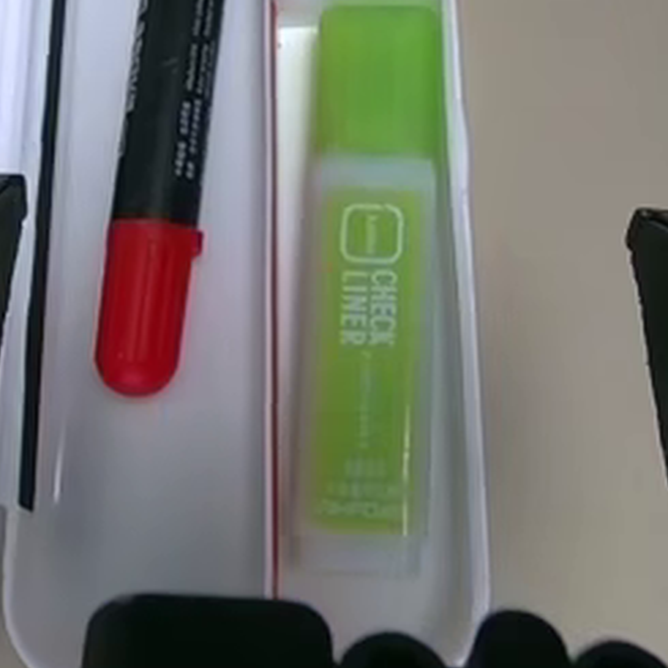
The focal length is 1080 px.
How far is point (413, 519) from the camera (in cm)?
19.0
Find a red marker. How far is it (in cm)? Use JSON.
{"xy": [156, 118], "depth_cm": 21.6}
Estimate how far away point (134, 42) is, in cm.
22.7
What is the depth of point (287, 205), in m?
0.22
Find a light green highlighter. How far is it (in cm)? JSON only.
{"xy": [366, 271], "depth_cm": 20.4}
